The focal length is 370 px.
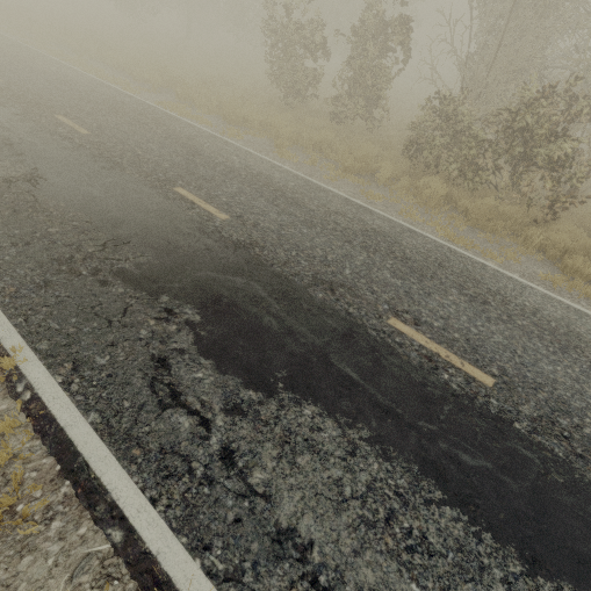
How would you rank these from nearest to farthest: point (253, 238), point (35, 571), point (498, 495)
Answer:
point (35, 571), point (498, 495), point (253, 238)

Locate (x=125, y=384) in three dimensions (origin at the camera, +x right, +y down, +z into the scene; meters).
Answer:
(-1.66, 0.89, 3.71)

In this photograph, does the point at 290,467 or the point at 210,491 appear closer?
the point at 210,491

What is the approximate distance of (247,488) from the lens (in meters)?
3.06

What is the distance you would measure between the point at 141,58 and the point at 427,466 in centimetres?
2258

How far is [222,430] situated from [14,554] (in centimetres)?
163

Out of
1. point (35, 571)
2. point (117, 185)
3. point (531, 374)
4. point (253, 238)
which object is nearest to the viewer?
point (35, 571)

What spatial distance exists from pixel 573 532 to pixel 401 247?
5.07 meters

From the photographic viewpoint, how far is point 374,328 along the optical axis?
493 centimetres

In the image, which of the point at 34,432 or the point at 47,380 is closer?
the point at 34,432

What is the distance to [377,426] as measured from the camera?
145 inches

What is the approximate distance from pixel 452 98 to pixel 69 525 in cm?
1379

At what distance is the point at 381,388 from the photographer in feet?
13.4

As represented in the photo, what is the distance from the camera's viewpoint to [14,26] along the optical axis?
21.8 m

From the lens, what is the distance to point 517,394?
171 inches

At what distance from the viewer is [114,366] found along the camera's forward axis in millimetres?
3867

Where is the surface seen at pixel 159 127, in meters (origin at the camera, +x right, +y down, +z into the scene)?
(-3.79, -4.71, 10.75)

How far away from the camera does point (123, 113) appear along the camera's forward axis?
11.2 meters

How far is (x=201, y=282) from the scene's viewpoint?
5142 millimetres

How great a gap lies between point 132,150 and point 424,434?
854 centimetres

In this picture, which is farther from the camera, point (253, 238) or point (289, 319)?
point (253, 238)

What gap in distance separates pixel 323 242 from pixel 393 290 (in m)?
1.65
